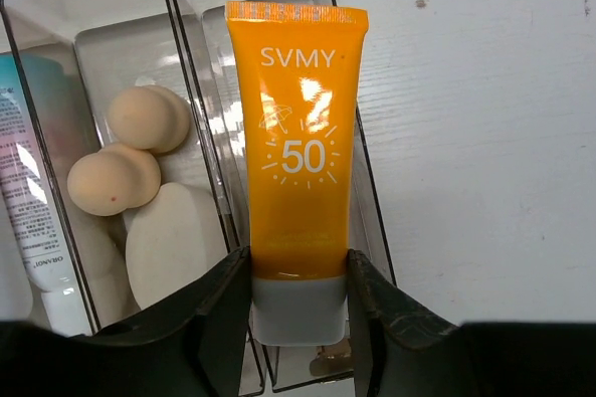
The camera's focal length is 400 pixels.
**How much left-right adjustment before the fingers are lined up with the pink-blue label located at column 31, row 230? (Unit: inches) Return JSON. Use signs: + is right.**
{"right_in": -5.8}

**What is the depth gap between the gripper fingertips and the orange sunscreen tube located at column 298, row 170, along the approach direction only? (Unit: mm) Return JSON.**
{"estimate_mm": 8}

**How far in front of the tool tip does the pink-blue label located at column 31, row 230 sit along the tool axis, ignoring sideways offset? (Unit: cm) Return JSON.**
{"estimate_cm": 4.3}

